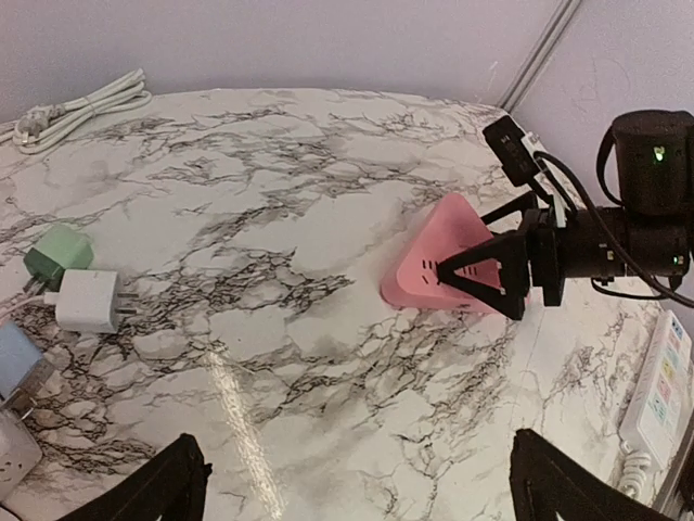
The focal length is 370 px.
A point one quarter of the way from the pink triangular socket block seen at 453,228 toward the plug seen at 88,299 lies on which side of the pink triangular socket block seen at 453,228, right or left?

Left.

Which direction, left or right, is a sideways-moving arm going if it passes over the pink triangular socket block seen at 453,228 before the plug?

Left.

